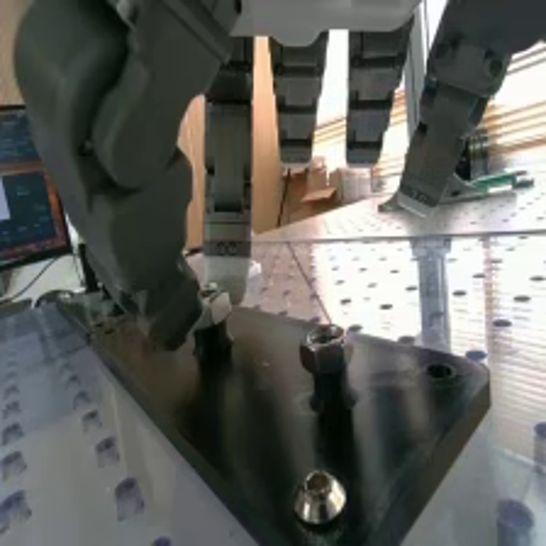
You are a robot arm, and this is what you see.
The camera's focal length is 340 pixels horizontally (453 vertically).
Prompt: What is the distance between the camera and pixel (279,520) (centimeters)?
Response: 6.2 cm

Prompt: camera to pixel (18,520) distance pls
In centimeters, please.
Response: 8.6 cm

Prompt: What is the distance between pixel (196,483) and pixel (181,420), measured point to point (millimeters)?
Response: 18 mm

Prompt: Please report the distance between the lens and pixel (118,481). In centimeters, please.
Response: 9.1 cm

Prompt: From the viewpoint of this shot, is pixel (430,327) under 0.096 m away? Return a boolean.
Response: false

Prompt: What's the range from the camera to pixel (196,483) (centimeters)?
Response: 8.3 cm

